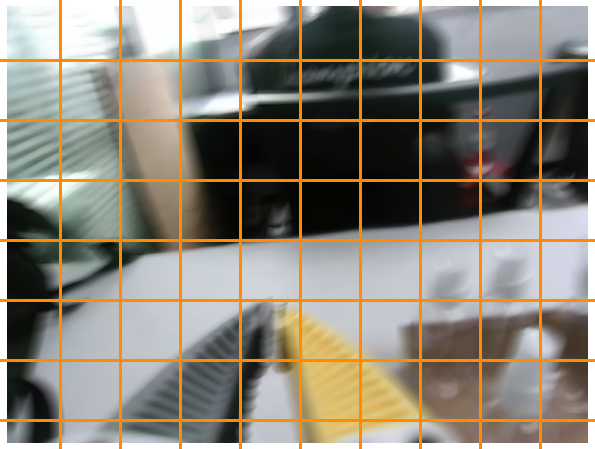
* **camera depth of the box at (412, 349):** 37.3 cm
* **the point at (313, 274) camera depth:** 58.1 cm
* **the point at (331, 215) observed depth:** 79.3 cm
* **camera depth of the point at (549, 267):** 48.6 cm
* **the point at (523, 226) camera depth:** 57.4 cm
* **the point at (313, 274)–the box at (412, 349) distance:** 22.8 cm
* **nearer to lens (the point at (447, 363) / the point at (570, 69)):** The point at (447, 363)
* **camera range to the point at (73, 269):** 66.9 cm
